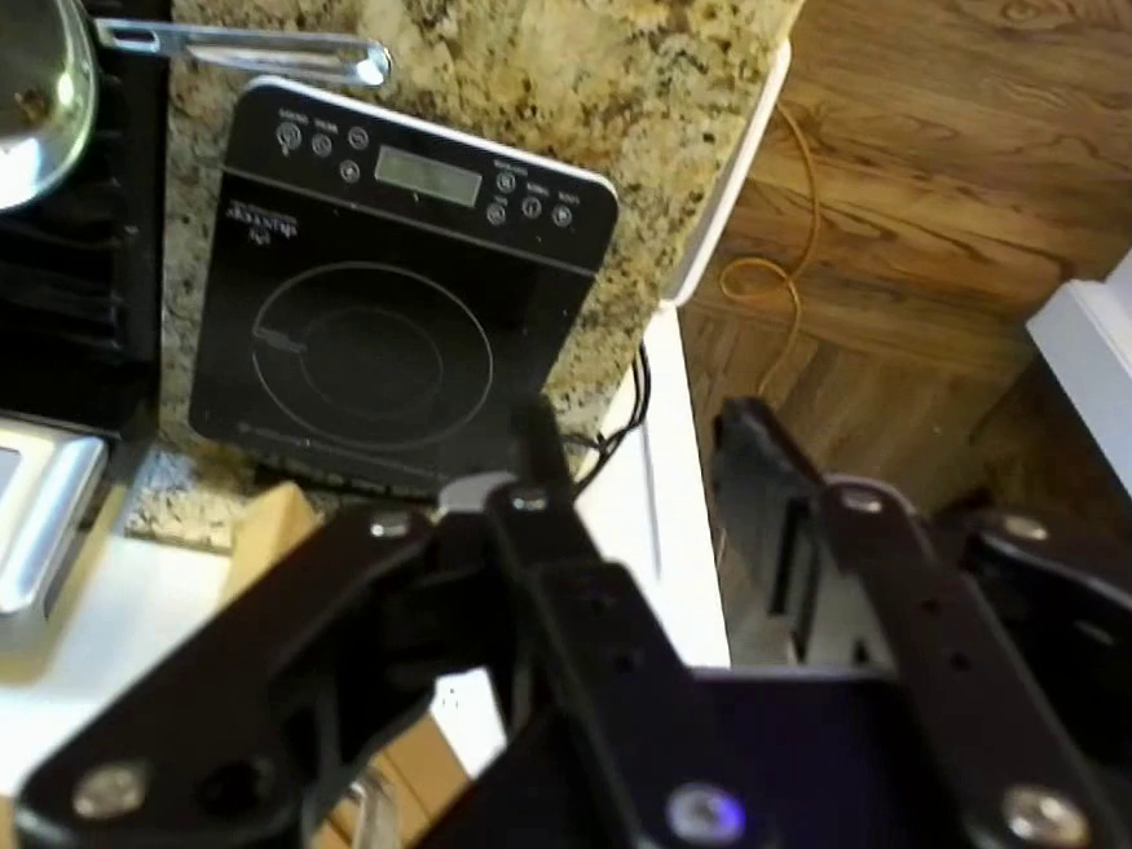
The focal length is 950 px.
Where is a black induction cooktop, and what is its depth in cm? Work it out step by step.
Position in the image: (410, 242)
Edge pixels: (214, 250), (557, 354)
Size in pixels = sqrt((557 - 214)^2 + (354 - 250)^2) = 358 px
True size ≈ 28.9 cm
Distance = focal length * true size / size in pixels = 950 * 28.9 / 358 = 76.7 cm
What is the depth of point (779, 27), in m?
0.665
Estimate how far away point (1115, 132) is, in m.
1.680
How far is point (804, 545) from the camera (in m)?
0.131
